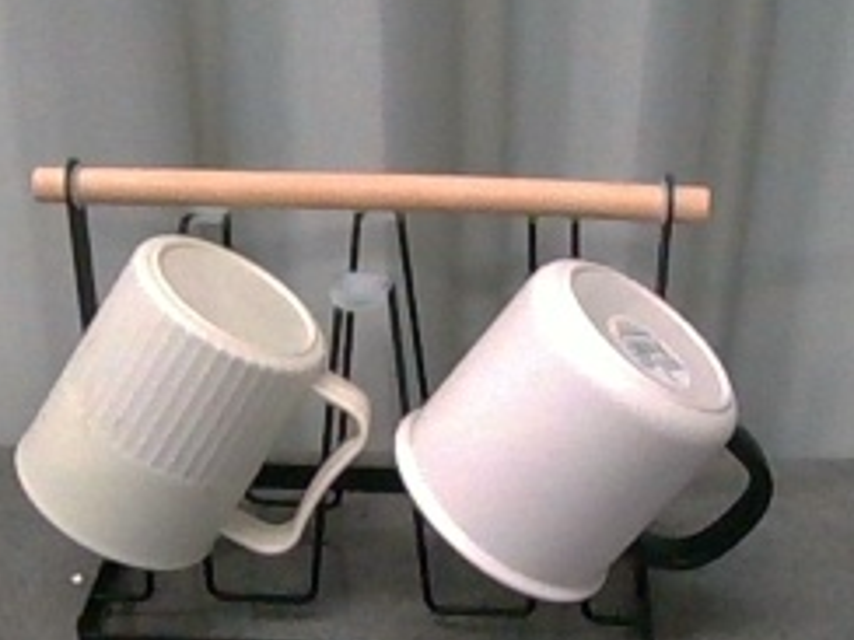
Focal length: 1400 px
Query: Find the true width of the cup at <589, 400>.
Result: 110mm
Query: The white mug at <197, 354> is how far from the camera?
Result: 459mm
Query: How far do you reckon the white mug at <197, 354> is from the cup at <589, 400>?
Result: 129mm
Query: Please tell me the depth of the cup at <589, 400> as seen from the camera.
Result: 446mm
